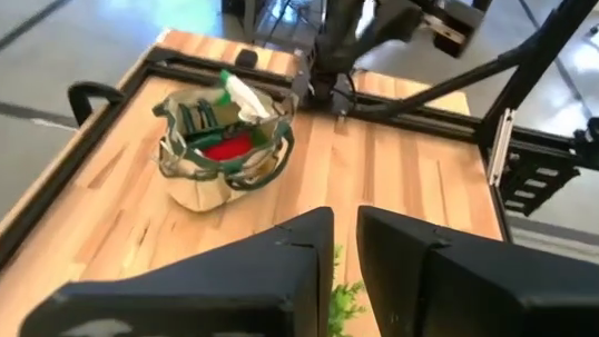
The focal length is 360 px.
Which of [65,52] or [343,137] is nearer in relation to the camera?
[343,137]

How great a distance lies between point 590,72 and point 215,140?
3.589 metres

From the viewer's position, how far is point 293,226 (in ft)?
0.277

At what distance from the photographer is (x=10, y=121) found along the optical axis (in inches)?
68.09

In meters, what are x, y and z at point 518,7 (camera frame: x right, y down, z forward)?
(2.281, -1.683, 3.605)

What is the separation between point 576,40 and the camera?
10.734ft

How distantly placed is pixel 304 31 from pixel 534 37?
205.5 centimetres

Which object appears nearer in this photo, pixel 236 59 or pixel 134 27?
pixel 236 59

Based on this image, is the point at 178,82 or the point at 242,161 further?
the point at 178,82

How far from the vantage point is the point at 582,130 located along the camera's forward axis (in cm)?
77.1

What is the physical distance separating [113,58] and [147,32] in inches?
13.42

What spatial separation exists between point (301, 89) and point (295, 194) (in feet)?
0.845

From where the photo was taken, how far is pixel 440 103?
2.737 ft

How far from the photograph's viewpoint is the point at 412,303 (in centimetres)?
6.5

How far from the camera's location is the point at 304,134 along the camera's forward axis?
2.362 ft

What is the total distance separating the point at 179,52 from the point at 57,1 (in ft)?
7.659

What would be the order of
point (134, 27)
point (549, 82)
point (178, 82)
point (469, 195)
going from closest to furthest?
point (469, 195), point (178, 82), point (134, 27), point (549, 82)

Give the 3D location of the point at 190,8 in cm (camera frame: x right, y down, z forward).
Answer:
(-79.2, -117.4, 263.3)

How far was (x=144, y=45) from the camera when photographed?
2.273 meters

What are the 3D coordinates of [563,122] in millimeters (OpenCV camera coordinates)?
(1804, -311, 2364)

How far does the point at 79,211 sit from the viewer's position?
0.545 meters

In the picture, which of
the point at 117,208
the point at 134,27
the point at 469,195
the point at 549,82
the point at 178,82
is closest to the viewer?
the point at 117,208

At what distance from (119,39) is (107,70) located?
0.329 m
